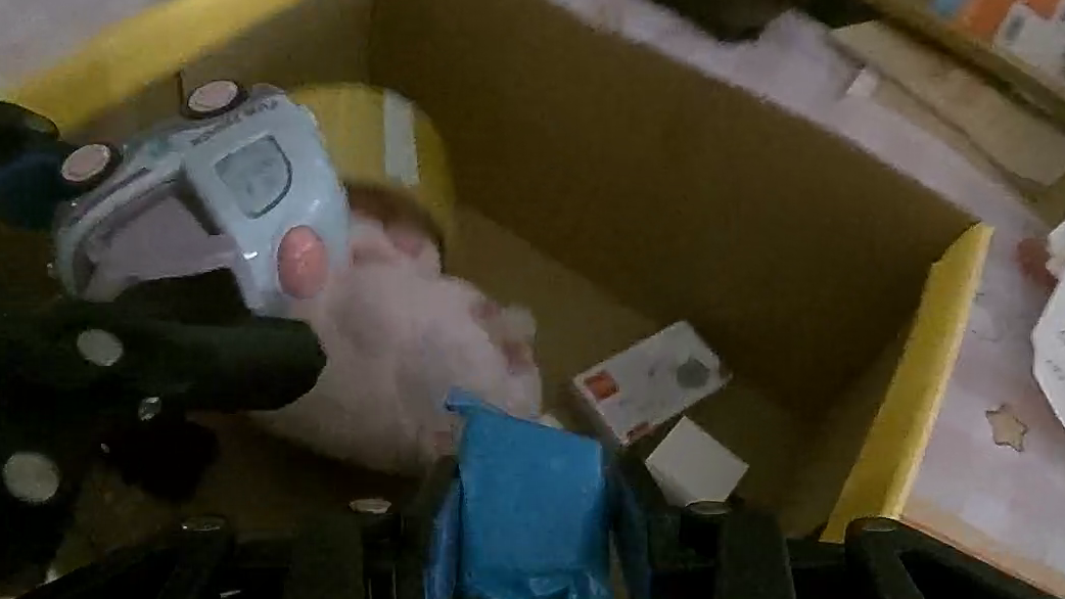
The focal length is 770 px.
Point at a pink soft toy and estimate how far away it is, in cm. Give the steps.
Location: (407, 335)
Endpoints: (379, 470), (445, 275)
Apparent size = sqrt((445 - 379)**2 + (470 - 275)**2) = 206 px
Physical size ~ 5.8 cm
Distance = focal length * physical size / apparent size = 770 * 5.8 / 206 = 21.7 cm
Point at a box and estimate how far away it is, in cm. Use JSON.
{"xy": [622, 201], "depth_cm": 26.9}
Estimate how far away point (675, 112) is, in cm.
23.4
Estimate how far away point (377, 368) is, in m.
0.20
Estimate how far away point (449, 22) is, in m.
0.27
